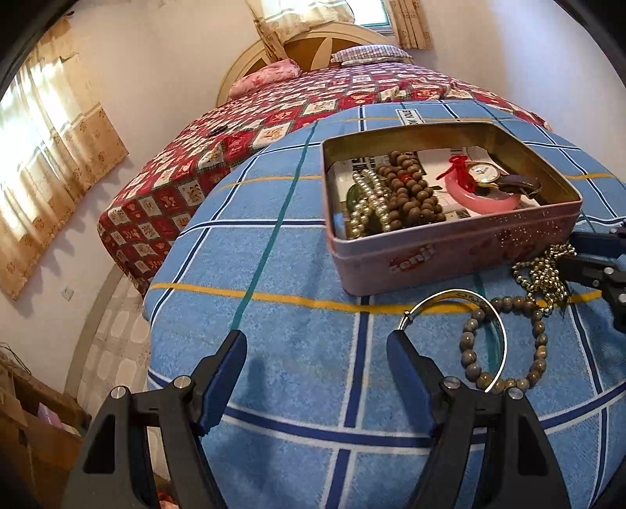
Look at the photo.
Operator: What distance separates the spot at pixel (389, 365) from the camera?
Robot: Maybe 108 mm.
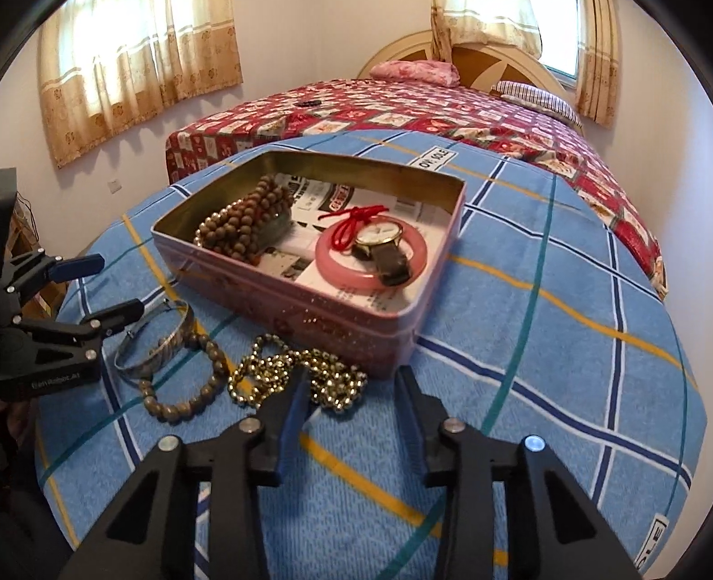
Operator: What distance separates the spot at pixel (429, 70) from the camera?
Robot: Maybe 1434 mm.
